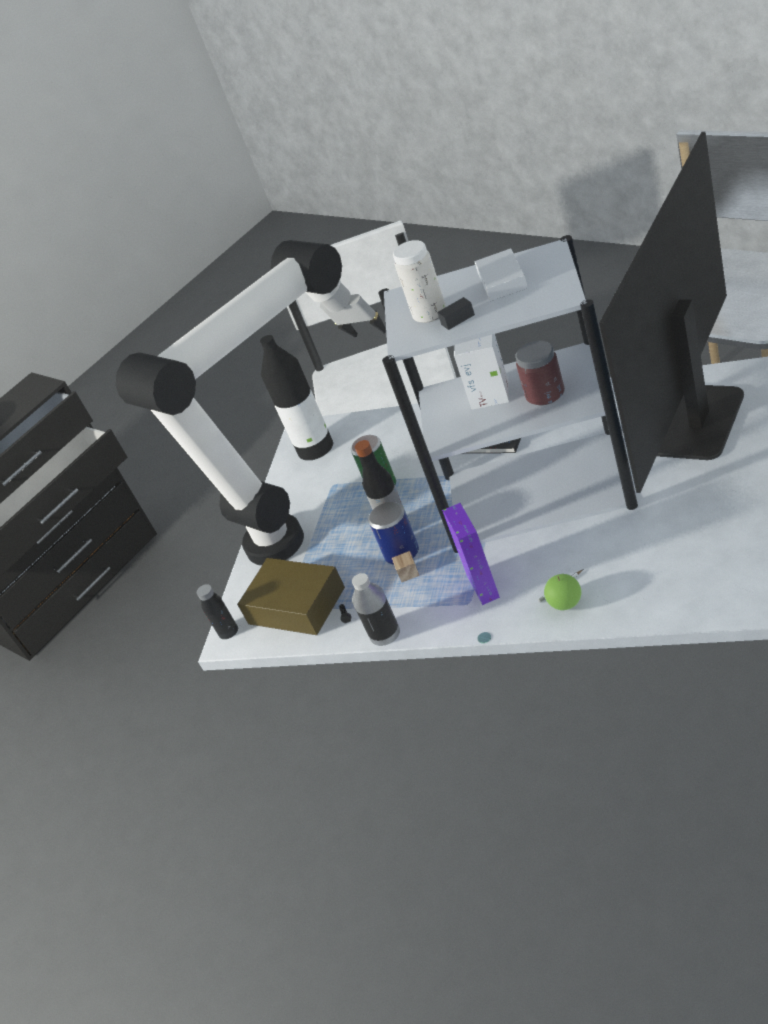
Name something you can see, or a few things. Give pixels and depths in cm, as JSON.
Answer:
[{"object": "box", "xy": [471, 553], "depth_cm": 204.2}, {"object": "bottle", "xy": [294, 401], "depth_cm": 250.9}]

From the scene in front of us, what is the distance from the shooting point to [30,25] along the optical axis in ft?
15.025

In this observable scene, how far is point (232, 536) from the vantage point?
13.005 feet

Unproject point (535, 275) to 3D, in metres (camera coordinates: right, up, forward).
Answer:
(0.266, 0.414, 2.009)

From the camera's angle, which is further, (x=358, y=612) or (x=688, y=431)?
(x=688, y=431)

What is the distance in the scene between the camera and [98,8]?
15.718ft

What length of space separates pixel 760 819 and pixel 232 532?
204.3 centimetres

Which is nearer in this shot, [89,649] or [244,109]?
[89,649]

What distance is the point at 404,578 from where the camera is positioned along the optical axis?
223.0 cm

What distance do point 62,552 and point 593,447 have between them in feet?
6.898

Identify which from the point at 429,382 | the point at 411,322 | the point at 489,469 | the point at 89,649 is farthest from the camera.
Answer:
the point at 89,649

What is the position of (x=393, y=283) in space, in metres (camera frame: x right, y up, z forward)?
(0.029, 0.706, 3.542)

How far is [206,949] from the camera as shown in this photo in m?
2.812

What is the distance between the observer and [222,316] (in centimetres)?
216.4

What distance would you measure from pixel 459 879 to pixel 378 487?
1070 millimetres

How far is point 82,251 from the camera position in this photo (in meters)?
5.001

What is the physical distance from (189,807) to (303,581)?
1.204 metres

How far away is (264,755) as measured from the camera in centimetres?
320.5
